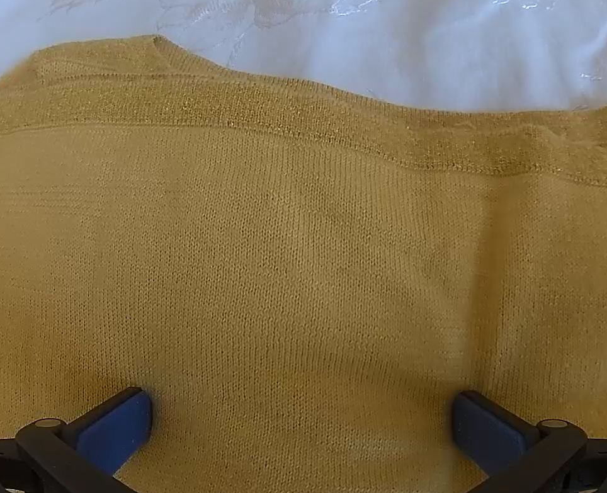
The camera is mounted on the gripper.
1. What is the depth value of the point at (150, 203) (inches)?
Somewhere near 5.3 in.
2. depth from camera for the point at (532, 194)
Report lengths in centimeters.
Roughly 13.0 cm from the viewpoint.
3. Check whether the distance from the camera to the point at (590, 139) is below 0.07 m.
No.
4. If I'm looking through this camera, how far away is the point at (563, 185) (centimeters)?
It's about 13.1 cm away.
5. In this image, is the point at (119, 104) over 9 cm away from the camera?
Yes.
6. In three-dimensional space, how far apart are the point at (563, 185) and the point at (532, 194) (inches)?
They're about 0.5 in apart.
